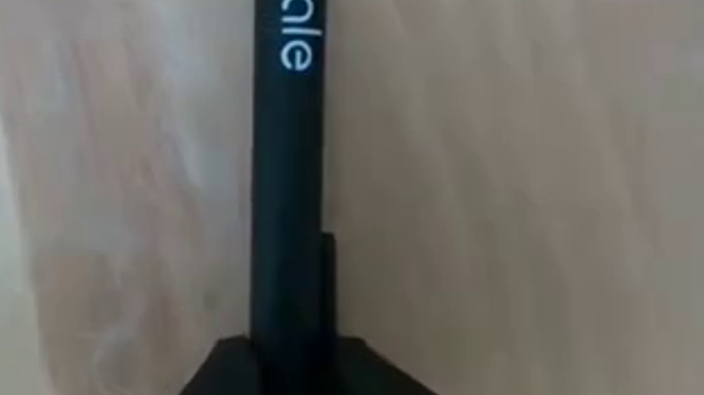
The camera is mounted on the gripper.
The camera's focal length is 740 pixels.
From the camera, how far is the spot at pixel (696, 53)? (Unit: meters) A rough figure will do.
Depth: 0.11 meters.

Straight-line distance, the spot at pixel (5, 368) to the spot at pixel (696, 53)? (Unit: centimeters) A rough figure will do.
About 11 centimeters.

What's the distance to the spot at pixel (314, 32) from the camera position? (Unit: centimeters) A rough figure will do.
About 10 centimeters.

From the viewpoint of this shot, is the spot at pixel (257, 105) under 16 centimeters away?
yes

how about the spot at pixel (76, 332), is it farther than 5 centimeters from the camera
yes

